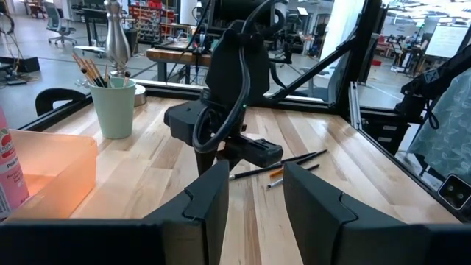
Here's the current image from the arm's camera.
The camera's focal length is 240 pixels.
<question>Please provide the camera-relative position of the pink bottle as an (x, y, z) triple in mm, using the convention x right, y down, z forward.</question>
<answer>(-246, 58, 260)</answer>
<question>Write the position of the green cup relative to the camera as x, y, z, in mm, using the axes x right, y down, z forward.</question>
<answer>(-226, -67, 434)</answer>
